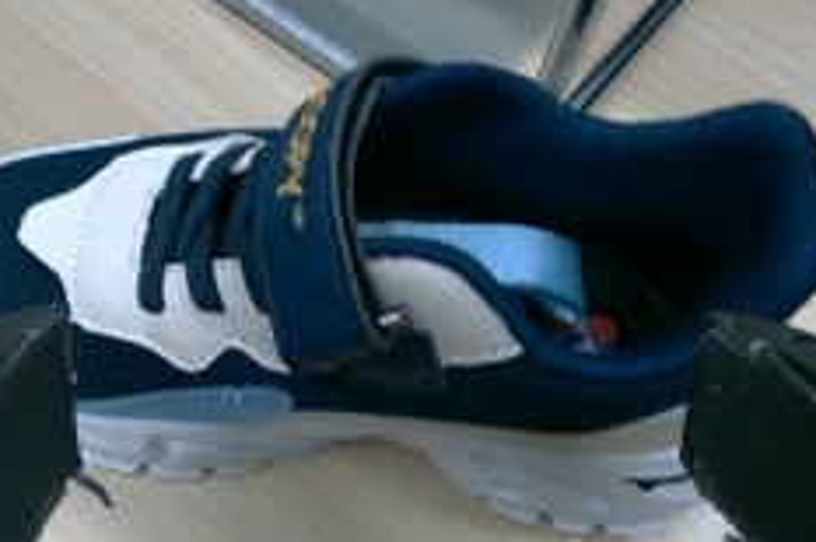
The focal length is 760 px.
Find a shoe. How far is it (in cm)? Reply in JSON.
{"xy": [425, 271], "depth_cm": 13.2}
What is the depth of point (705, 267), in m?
0.15
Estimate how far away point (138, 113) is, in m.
0.26
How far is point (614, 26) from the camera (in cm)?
29.1
